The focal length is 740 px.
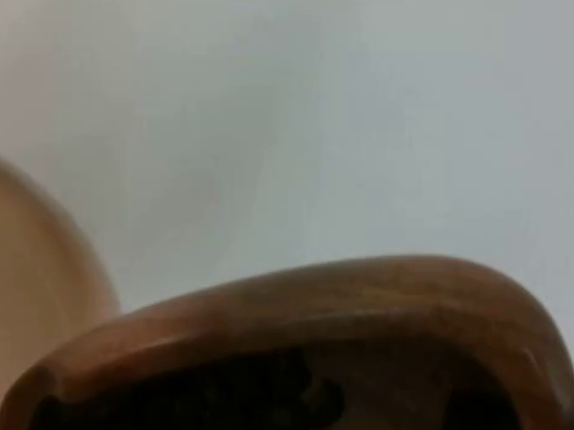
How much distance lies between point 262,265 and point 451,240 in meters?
0.122

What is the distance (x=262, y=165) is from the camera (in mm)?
394

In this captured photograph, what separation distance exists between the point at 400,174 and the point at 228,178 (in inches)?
4.20

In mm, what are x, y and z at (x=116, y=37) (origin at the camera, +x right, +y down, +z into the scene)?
(-84, -87, 368)

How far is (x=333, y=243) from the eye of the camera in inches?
16.01

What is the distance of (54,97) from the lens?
35.0 cm

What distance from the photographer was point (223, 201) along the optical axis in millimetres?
381

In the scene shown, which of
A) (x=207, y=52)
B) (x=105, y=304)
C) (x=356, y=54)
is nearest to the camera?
(x=105, y=304)

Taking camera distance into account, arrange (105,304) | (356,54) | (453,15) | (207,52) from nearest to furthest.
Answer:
(105,304), (207,52), (356,54), (453,15)

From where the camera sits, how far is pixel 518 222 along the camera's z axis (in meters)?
0.466

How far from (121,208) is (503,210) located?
0.235 meters

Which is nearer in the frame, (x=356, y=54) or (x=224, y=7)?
(x=224, y=7)

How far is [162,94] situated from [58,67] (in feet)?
0.168

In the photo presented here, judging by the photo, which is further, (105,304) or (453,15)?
(453,15)

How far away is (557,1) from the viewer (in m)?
0.503

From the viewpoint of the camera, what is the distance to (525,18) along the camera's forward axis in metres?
0.489

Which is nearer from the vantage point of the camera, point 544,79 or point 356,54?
point 356,54

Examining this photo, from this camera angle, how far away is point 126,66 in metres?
0.368

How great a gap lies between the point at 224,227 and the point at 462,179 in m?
0.156

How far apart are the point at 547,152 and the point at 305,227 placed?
0.180m

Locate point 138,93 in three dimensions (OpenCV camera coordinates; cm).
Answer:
(-7.3, -6.0, 36.9)

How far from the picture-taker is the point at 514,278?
45.9 cm

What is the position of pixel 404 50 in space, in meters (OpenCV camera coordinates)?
(0.068, -0.095, 0.445)
